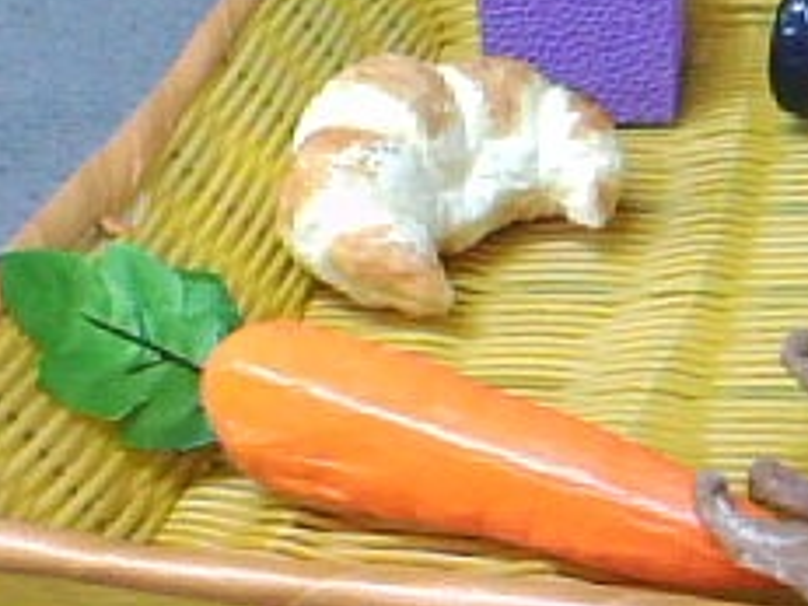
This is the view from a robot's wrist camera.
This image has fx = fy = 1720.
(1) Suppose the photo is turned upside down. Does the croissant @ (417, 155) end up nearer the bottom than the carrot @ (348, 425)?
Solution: Yes
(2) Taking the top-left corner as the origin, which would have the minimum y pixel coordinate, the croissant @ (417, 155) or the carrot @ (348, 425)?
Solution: The croissant
